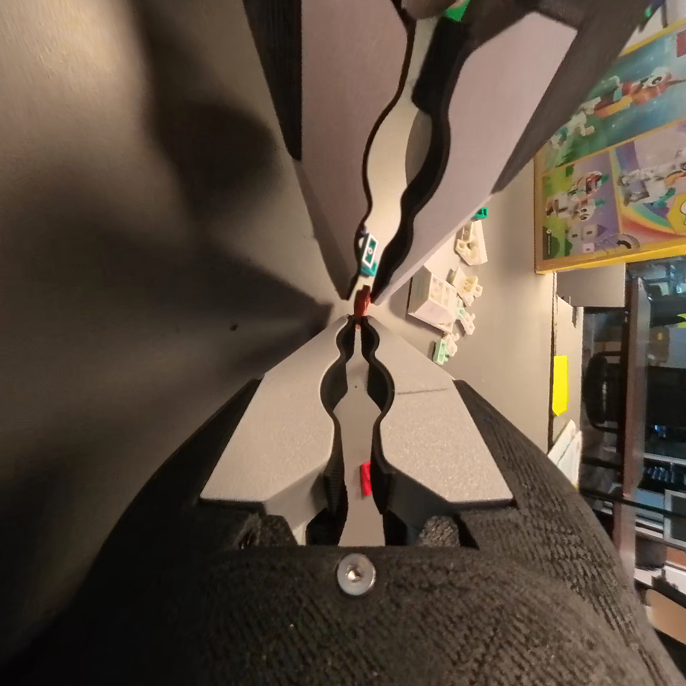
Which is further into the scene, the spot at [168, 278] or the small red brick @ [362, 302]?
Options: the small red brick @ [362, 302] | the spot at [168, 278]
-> the small red brick @ [362, 302]
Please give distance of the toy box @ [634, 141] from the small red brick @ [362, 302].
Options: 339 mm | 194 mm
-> 339 mm
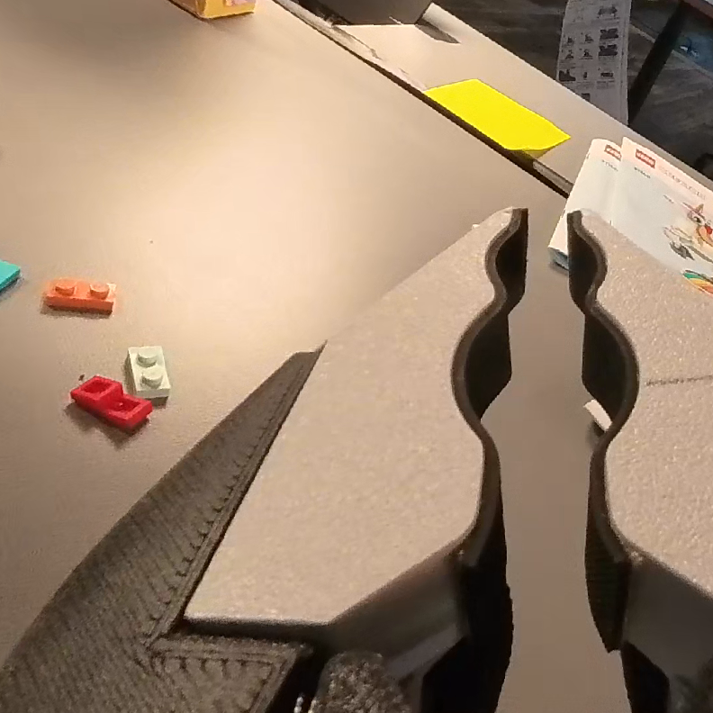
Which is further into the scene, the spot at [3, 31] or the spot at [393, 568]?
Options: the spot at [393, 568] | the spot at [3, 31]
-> the spot at [3, 31]
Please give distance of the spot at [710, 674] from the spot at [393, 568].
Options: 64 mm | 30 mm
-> 30 mm
